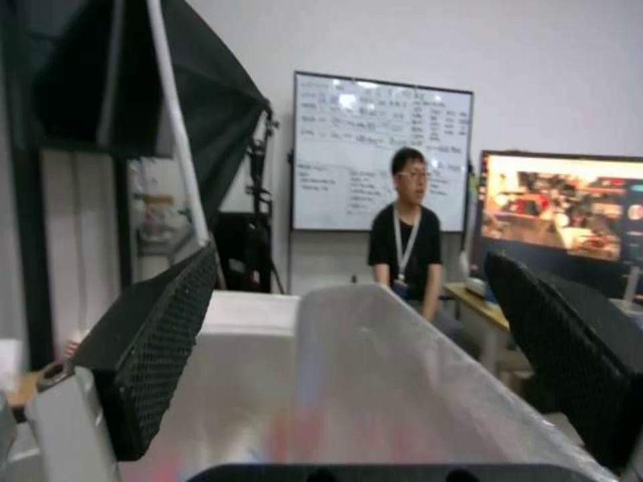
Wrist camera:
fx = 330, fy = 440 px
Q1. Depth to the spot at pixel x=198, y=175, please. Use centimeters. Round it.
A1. about 113 cm

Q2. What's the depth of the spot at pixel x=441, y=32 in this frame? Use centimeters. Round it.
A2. about 248 cm

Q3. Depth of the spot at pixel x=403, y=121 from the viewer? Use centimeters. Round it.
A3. about 246 cm

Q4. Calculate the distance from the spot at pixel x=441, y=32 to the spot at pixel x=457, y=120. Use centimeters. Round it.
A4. about 52 cm

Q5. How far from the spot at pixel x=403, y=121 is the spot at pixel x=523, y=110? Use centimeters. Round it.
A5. about 105 cm

